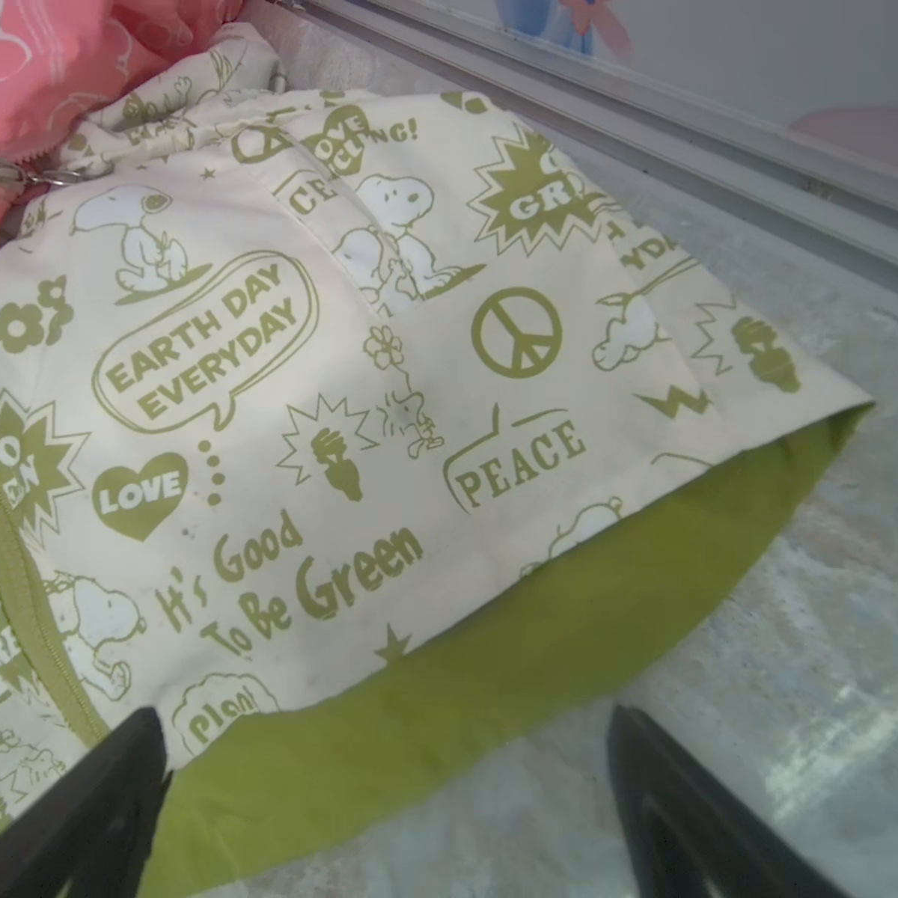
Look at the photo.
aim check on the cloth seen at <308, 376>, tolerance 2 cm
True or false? false
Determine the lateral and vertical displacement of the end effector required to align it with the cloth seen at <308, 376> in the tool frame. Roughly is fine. left 3 cm / up 3 cm
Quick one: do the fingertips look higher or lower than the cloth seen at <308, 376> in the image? lower
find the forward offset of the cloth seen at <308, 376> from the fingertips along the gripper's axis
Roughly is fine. 10 cm
